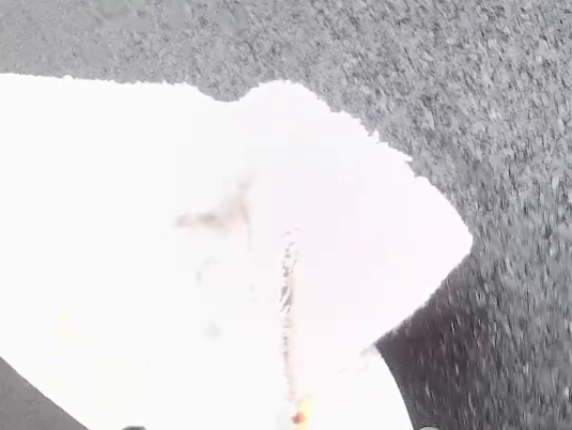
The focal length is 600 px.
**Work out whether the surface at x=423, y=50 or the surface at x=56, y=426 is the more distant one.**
The surface at x=56, y=426.

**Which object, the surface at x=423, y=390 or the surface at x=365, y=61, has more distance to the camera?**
The surface at x=365, y=61.

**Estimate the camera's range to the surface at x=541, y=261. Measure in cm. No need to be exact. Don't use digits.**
Twelve centimetres.

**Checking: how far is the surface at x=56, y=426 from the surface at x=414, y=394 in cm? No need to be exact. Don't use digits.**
Thirteen centimetres.

